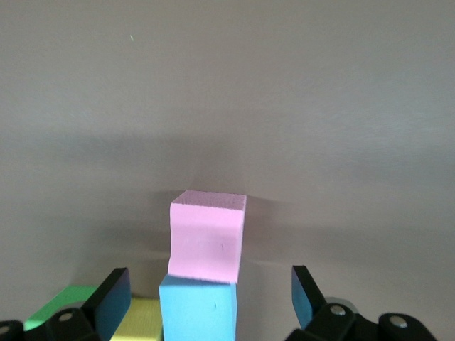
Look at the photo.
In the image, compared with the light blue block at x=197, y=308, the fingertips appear higher.
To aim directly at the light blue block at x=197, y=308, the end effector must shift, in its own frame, down.
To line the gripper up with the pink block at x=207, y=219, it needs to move 0.005 m to the left.
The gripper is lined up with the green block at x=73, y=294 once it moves 0.153 m to the left and 0.084 m down.
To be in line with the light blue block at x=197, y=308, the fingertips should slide 0.015 m to the left.
